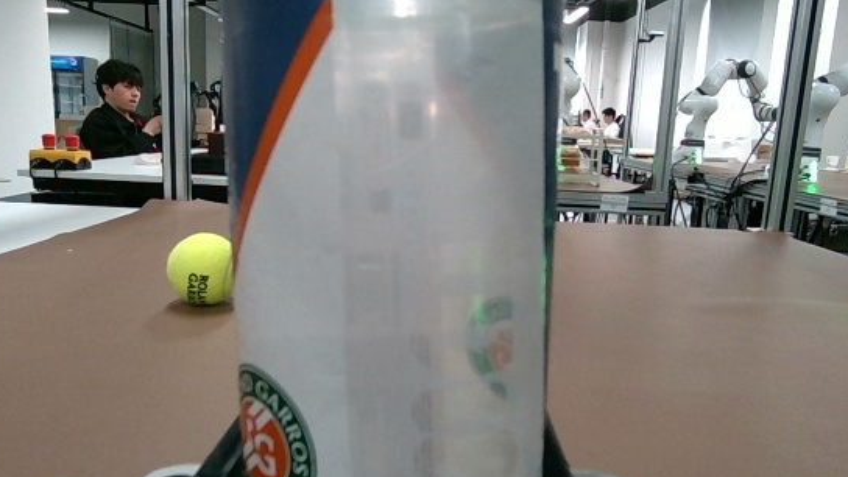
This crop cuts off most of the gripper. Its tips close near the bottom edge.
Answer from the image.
Query: Which is closest to the gripper fingers — the tennis ball at (x=198, y=267) or the can at (x=392, y=22)?
Result: The can.
